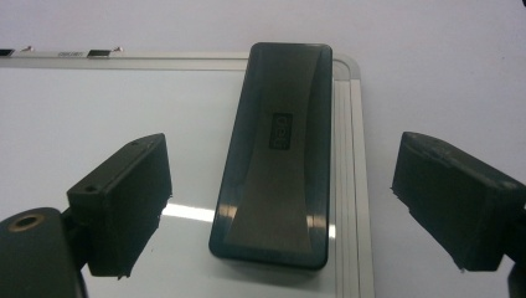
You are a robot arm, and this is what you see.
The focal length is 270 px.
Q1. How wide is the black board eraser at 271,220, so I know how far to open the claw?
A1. about 1.9 inches

